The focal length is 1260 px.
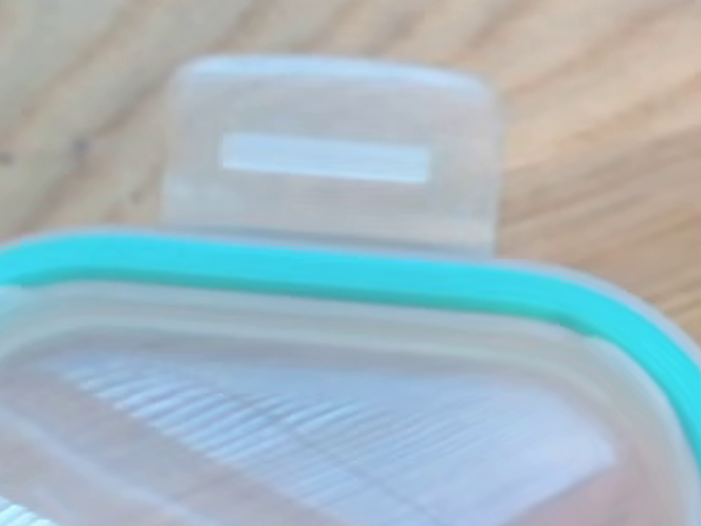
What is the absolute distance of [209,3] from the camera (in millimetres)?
226

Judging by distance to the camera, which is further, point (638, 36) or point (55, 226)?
point (638, 36)

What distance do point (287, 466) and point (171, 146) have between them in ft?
0.189

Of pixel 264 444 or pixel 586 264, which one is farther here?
pixel 586 264

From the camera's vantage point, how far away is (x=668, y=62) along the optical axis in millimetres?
243

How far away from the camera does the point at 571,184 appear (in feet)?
0.747

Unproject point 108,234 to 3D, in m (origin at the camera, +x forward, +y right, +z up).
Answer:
(0.203, -0.038, 0.005)

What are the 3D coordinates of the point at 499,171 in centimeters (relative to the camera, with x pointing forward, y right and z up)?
(22.5, 2.7, 1.7)

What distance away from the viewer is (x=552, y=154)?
0.229 m

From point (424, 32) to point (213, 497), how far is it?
0.311 feet

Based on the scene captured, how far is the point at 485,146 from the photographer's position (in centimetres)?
22.6

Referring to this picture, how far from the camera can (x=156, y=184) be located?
21.0 cm

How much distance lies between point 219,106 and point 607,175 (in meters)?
0.072

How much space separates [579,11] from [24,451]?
0.430 feet

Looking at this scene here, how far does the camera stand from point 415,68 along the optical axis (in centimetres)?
22.9

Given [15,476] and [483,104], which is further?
[483,104]

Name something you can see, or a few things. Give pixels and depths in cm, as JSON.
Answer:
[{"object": "lid", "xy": [278, 497], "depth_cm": 19.3}]

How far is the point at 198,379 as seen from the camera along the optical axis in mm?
197
